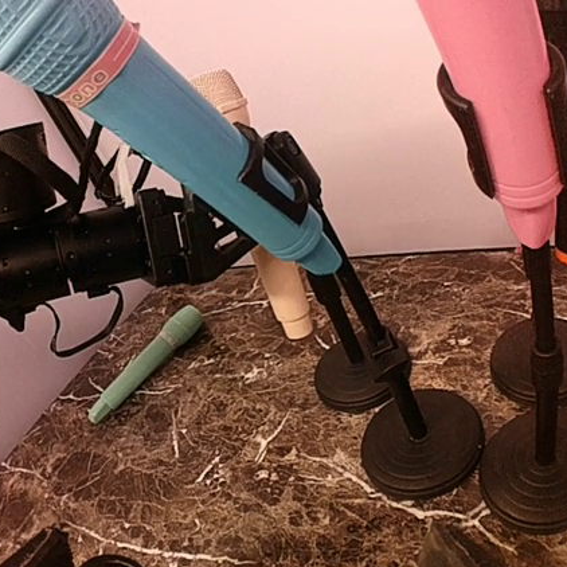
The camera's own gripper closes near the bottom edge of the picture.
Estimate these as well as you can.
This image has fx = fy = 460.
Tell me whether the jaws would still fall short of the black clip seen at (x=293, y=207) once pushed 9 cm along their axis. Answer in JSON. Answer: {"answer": true}
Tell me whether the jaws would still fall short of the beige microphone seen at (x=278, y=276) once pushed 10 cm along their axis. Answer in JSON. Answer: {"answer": true}
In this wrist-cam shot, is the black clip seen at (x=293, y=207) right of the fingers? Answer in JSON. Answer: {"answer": true}
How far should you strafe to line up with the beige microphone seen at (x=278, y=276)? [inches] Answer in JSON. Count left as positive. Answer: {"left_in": -1.0}
